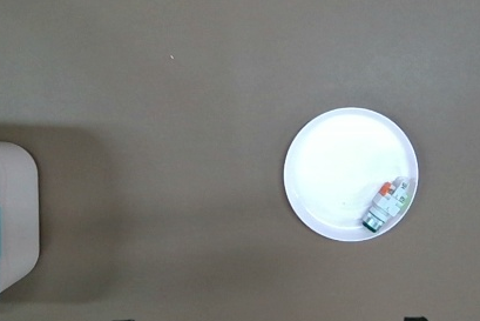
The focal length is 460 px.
Is the 4 inches finger gap too small to fit the pale round plate located at 350,151?
yes

Which way should someone move the pale round plate located at 350,151 so it appears centred left-to-right in the photo, with the camera unchanged?
left

